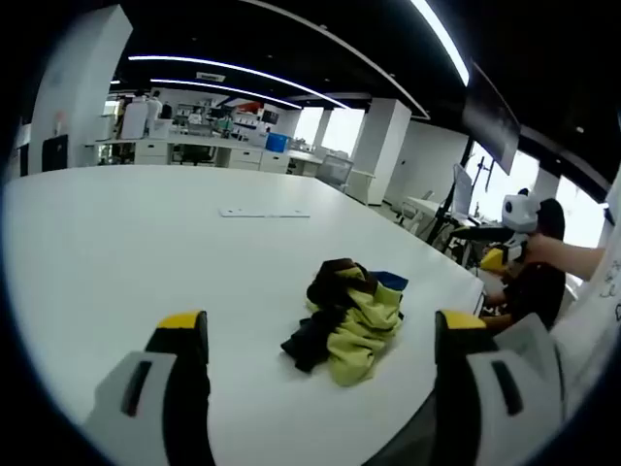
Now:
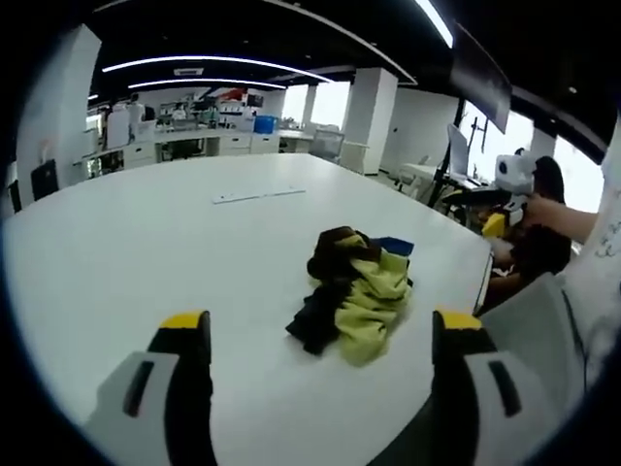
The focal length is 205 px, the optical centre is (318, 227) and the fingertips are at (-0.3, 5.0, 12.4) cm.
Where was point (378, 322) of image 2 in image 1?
[367, 349]
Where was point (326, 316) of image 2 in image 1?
[320, 338]
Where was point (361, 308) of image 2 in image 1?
[353, 334]
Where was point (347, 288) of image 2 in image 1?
[342, 315]
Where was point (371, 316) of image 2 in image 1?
[361, 343]
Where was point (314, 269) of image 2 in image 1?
[313, 294]
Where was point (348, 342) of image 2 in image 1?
[338, 364]
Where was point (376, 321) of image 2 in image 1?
[366, 348]
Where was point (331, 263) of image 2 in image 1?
[329, 291]
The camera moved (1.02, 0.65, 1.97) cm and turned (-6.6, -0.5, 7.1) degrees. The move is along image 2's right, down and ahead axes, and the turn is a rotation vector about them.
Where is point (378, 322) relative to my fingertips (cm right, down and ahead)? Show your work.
In image 1: (367, 349)
Lens distortion: too large to triangulate
Depth by eye ≈ 22.3 cm
Right of the camera ≈ 7.3 cm
Down from the camera ≈ 11.6 cm
Offset = (right, down, depth) - fingertips = (7.3, 11.6, 22.3) - (-0.3, 5.0, 12.4) = (7.6, 6.6, 9.9) cm
Would the fingertips close on that exact spot? no
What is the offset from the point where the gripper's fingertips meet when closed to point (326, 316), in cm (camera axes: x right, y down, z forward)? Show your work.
In image 1: (320, 338)
Lens distortion: small
Corrected for the turn = (320, 338) rotated by (6.6, 0.5, -7.1) degrees = (333, 308)
Shift in y = 308 - 316 = -8 px, too small to triangulate
Depth by eye ≈ 21.9 cm
Right of the camera ≈ 0.9 cm
Down from the camera ≈ 10.1 cm
Offset = (right, down, depth) - fingertips = (0.9, 10.1, 21.9) - (-0.3, 5.0, 12.4) = (1.2, 5.1, 9.5) cm
Would the fingertips close on that exact spot? no
